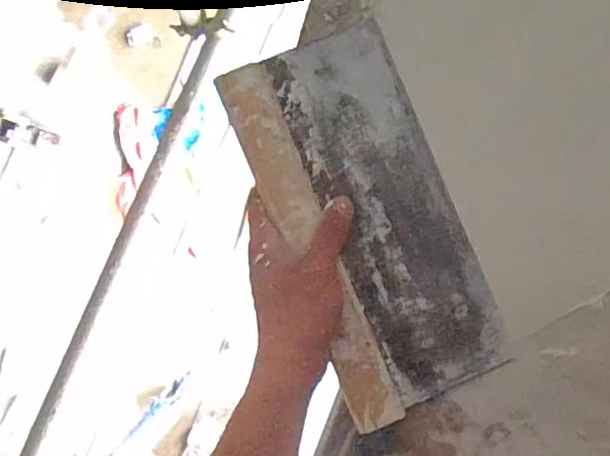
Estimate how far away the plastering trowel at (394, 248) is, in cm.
38.1
